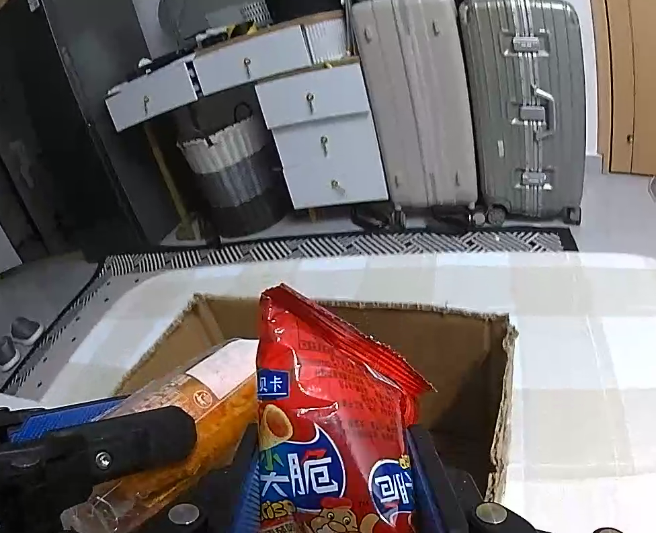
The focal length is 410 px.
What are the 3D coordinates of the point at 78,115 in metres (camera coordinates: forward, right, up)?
(1.437, -1.033, 0.682)

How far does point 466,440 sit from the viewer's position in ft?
0.743

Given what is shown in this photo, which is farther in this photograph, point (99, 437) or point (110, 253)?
point (110, 253)

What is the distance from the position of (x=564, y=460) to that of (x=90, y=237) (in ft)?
7.265

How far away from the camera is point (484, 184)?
1273 mm

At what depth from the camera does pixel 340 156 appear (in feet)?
4.527

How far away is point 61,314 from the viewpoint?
163.8cm

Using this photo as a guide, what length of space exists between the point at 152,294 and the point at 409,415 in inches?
18.60

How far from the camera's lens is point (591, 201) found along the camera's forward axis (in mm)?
1324

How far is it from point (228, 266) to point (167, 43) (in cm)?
170.6

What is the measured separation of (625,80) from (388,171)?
44.19 inches

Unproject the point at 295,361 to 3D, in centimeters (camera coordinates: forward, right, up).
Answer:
(9.7, -0.8, -2.3)

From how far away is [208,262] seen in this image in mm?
1572

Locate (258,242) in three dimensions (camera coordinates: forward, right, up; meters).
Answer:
(1.592, -0.268, 0.097)

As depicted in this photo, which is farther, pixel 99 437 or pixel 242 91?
pixel 242 91

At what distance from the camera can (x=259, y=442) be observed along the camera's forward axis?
0.092 metres

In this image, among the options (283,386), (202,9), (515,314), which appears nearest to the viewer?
(283,386)

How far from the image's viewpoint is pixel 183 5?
151.7 cm

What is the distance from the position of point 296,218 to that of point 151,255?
710 mm

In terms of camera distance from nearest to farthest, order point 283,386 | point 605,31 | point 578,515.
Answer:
point 283,386 < point 578,515 < point 605,31

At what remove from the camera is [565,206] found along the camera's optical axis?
1.192 metres

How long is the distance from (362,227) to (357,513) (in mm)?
1428
